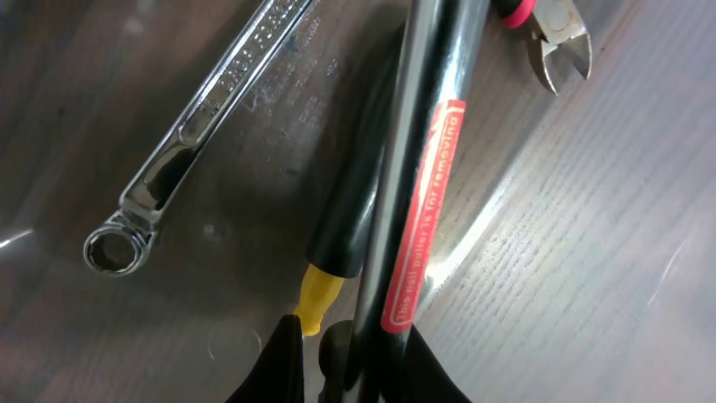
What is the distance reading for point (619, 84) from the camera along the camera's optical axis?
121 millimetres

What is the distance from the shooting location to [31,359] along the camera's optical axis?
0.119 m

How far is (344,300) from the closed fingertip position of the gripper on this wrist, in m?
0.029

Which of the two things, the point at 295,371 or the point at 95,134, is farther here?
the point at 95,134

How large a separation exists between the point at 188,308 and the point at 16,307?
0.171ft

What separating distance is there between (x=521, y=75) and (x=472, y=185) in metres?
0.038

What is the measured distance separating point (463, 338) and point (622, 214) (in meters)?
0.075

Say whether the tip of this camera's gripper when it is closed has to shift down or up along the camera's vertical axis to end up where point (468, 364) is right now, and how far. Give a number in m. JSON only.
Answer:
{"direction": "down", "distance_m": 0.029}

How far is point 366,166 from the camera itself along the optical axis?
0.105 meters

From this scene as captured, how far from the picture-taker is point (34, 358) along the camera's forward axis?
0.119 m

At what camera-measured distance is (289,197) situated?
11.6 centimetres

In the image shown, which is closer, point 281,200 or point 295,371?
point 295,371

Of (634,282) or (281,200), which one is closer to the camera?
(281,200)

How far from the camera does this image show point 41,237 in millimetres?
110

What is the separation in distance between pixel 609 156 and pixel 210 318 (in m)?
0.149

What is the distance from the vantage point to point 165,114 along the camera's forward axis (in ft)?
0.347

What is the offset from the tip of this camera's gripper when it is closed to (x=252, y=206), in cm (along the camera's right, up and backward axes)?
(-3.3, 3.2, -2.0)

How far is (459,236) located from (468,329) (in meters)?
0.037

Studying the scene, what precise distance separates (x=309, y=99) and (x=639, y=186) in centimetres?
12.2

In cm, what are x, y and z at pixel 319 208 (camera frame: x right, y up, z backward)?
(-1.3, -0.2, -11.7)

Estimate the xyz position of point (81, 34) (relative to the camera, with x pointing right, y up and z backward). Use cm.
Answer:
(-7.7, 4.6, -9.9)

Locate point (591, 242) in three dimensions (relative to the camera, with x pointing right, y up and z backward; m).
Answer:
(0.086, -0.015, -0.134)

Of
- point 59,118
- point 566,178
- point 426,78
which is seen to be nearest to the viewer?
point 426,78

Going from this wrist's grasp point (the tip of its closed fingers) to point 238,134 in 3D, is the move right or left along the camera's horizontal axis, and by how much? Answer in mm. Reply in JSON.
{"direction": "left", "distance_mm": 36}

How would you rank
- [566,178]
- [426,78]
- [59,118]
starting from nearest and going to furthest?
[426,78], [59,118], [566,178]

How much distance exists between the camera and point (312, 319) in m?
0.108

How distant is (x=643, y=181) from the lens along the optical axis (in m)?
0.131
